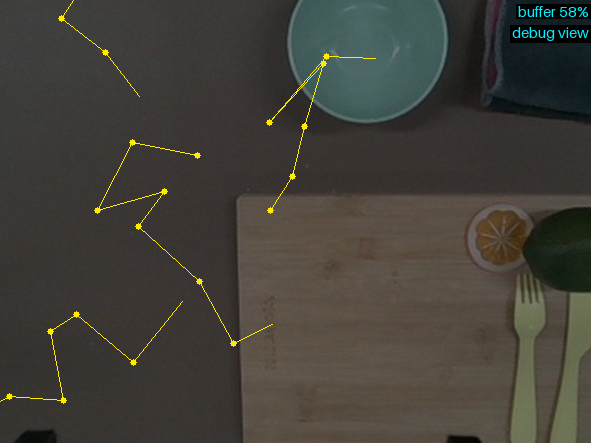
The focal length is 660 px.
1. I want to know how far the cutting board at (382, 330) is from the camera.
57.2 cm
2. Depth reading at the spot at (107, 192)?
58.2 cm
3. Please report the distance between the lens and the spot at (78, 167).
58.0 cm
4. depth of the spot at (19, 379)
62.0 cm
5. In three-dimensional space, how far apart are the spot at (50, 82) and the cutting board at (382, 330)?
36.0 cm
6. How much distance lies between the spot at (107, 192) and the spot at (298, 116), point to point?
18.1 cm
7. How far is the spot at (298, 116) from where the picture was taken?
55.9 cm
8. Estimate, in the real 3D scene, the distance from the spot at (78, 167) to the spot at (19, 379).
21.2 cm
